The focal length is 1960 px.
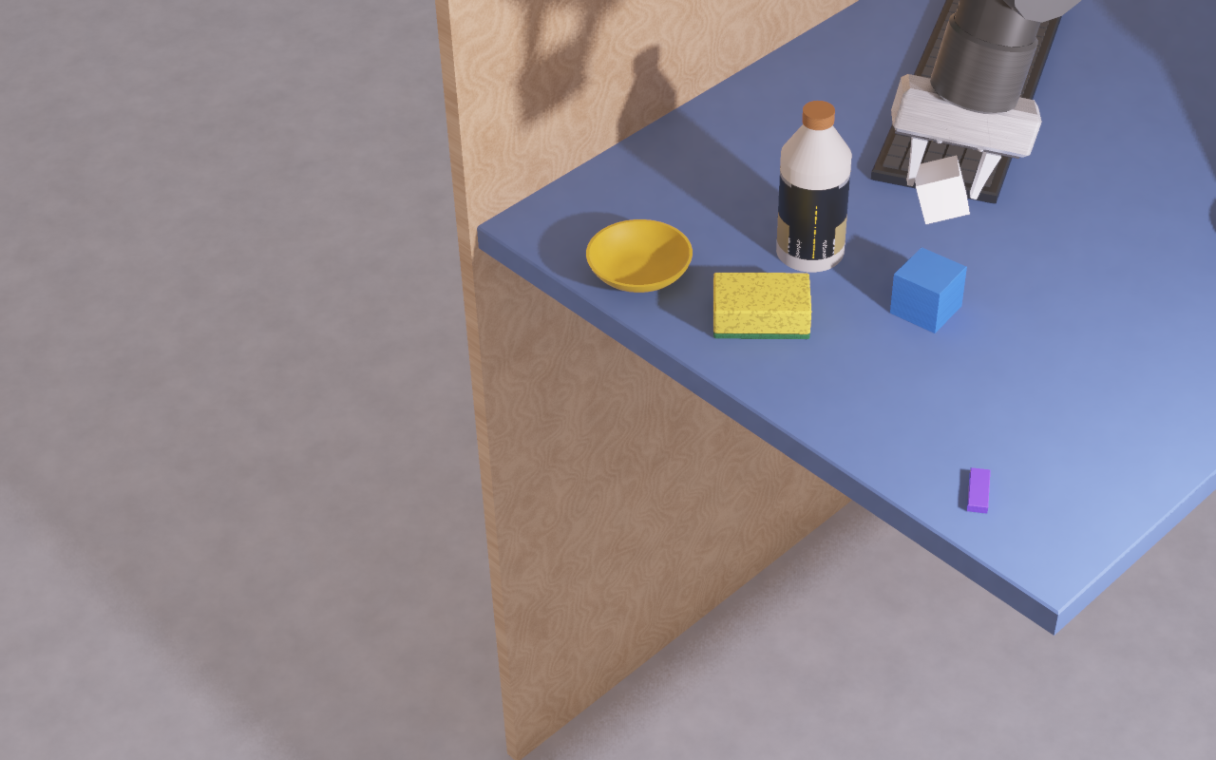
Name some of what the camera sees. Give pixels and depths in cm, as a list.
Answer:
- sponge (762, 306): 182.4 cm
- block (978, 490): 168.1 cm

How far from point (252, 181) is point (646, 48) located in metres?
1.639

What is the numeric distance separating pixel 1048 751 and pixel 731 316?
103.9 cm

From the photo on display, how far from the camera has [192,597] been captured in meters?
2.805

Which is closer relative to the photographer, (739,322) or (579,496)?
(739,322)

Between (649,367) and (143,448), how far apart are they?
3.414 feet

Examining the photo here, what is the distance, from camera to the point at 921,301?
1829mm

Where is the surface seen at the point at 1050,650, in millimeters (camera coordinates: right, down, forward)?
(610, 373, 2699)

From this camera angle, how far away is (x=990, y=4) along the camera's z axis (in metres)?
1.480

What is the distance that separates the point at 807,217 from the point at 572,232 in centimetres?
24.7

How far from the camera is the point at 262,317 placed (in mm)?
3249

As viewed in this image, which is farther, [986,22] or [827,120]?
[827,120]

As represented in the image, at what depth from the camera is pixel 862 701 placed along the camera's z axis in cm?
264.2

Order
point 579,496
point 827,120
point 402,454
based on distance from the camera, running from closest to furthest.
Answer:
point 827,120 → point 579,496 → point 402,454

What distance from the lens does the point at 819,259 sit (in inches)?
74.89

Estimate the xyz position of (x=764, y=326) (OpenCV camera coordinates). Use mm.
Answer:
(146, -50, 1830)

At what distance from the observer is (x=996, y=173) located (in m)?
1.999

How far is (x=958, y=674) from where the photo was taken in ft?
8.768
